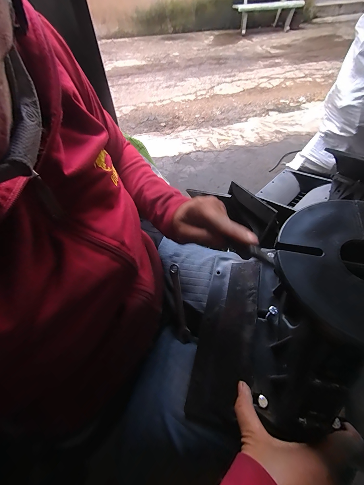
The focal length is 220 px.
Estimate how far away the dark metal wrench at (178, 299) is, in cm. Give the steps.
Opposite edges: (171, 264), (185, 343)
Physical size parallel to the image plane: about 14.2 cm
Apparent size = sqrt((185 - 171)^2 + (343 - 264)^2) = 80 px
Depth = focal length * physical size / apparent size = 220 * 14.2 / 80 = 39.0 cm
